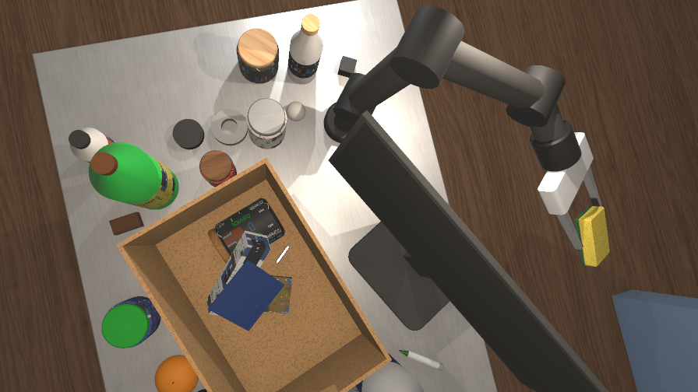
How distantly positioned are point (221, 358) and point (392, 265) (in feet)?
1.232

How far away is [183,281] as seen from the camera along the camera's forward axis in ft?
3.146

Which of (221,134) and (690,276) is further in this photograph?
(690,276)

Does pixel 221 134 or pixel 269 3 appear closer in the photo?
pixel 221 134

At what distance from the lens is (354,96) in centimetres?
80.5

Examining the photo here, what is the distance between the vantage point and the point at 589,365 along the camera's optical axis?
1.862 metres

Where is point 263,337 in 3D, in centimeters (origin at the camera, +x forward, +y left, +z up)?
(97.3, 16.7, -27.7)

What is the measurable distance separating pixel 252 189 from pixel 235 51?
28.6cm

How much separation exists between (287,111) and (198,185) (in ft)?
0.756

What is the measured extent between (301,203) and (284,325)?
24.5 centimetres

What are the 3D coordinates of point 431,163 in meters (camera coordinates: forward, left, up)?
(1.062, -0.176, 0.069)

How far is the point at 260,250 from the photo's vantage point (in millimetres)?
864

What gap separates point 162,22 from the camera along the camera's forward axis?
172.5 cm

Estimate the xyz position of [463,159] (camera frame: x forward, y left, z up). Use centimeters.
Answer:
(185.5, -42.7, 13.8)

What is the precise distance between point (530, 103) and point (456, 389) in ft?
2.023

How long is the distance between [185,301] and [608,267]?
1.637 m

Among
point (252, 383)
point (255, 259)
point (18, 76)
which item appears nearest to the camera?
point (255, 259)

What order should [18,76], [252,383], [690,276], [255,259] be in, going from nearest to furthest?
[255,259]
[252,383]
[18,76]
[690,276]

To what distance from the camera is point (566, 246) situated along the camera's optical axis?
1890 millimetres

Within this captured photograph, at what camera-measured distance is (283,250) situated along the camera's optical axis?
98.8 centimetres

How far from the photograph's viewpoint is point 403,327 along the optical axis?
1021 mm

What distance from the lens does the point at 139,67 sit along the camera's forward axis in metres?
0.984
